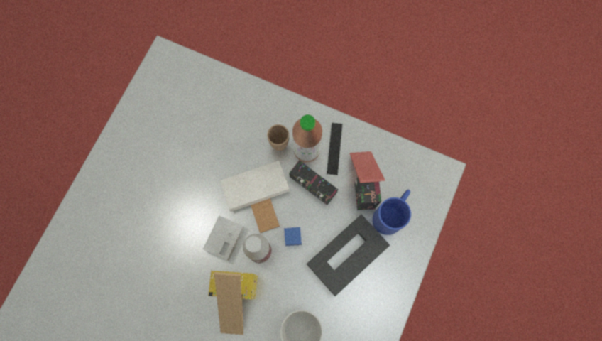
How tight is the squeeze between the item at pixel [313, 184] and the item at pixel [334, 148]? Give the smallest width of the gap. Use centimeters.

2cm

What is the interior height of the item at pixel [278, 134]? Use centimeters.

6cm

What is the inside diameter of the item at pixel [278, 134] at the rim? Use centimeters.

4cm

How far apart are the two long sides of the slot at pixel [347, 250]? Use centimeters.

2cm

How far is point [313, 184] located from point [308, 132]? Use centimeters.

15cm

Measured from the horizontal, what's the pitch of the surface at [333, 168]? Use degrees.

0°

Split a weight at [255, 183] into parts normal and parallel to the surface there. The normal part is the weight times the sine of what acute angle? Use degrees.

78°

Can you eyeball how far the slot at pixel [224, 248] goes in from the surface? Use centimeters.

1cm

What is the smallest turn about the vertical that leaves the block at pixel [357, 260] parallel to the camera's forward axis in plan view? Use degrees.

49°

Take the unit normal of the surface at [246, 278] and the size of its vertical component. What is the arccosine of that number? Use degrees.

0°

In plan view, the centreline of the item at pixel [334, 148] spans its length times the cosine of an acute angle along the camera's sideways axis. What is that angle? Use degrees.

84°

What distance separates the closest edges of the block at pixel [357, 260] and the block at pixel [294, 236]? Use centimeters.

4cm

